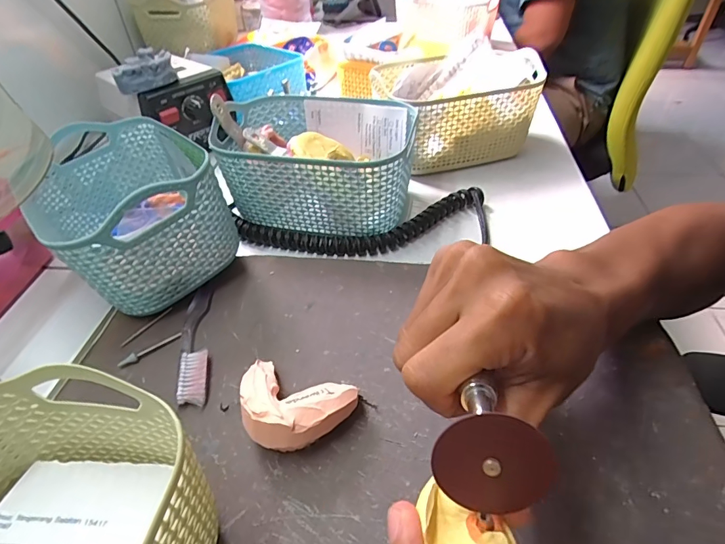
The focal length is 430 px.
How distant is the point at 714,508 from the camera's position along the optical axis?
21.0 centimetres

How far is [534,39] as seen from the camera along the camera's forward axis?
3.443 ft

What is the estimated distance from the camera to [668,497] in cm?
21.5

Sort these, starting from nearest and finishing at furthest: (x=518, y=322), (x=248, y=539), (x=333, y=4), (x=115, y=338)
(x=518, y=322) → (x=248, y=539) → (x=115, y=338) → (x=333, y=4)

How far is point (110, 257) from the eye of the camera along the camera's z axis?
0.864ft

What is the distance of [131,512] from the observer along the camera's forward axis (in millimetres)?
189

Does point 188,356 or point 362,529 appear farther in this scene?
point 188,356

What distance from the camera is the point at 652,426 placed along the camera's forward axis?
242 mm

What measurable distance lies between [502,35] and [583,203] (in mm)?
594

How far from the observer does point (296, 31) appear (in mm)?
646

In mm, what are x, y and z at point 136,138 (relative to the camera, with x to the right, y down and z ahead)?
(-202, -119, 383)

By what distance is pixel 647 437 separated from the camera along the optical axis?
0.238 m

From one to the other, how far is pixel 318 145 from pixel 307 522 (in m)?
0.281

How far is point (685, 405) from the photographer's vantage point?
0.252m

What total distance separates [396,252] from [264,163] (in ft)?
0.425

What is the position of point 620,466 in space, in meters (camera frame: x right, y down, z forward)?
(0.136, 0.103, 0.226)

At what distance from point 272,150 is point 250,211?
5.7 cm

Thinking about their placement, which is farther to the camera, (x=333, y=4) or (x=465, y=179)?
(x=333, y=4)

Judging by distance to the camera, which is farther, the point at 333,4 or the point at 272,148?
the point at 333,4

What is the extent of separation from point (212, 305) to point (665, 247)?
0.313 meters

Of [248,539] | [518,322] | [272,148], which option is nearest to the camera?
[518,322]

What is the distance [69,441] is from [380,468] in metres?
0.156

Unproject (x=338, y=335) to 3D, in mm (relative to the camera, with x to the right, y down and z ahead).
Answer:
(-17, 44, 299)
